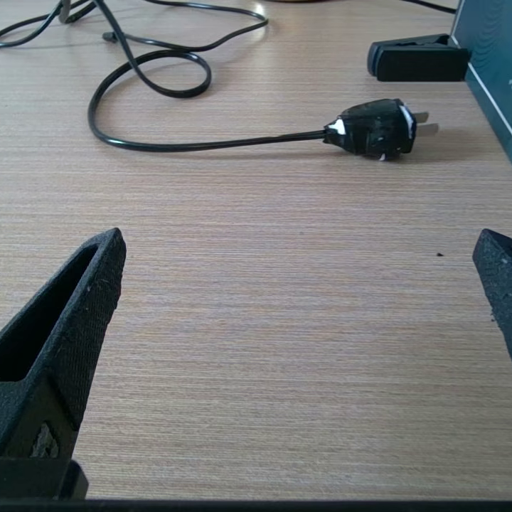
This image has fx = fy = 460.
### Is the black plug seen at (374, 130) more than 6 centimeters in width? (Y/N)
N

